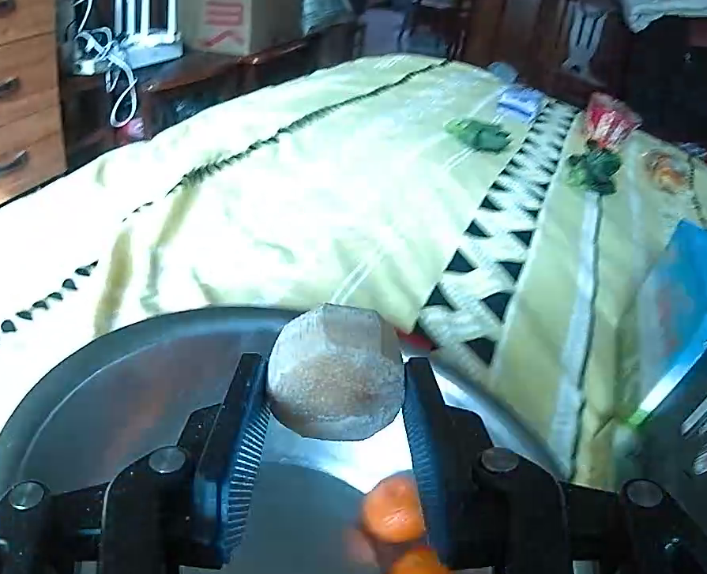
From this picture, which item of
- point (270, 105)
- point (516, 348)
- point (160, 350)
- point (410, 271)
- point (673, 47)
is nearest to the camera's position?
point (160, 350)

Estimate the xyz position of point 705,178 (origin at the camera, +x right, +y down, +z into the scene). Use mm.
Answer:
(919, -259, 999)

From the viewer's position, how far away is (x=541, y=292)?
0.50 meters

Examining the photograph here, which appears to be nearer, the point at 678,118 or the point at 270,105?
the point at 270,105

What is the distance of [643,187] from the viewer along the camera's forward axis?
2.783ft

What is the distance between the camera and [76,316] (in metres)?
0.34

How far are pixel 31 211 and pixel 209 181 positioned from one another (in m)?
0.21

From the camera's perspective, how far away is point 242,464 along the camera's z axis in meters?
0.09

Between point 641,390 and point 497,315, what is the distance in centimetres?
16.2

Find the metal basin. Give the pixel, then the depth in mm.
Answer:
[82,416], 215 mm

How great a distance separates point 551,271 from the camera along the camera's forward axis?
53.6 centimetres

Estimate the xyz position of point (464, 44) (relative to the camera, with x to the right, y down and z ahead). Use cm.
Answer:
(50.9, -107.9, 195.0)

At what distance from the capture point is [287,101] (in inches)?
30.71

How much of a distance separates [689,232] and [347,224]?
0.36 m

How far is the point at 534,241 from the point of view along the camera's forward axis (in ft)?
1.91

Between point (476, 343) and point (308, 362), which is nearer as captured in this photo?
point (308, 362)

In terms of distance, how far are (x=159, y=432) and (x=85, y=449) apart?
0.05 m

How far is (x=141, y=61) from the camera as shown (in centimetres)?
118.5
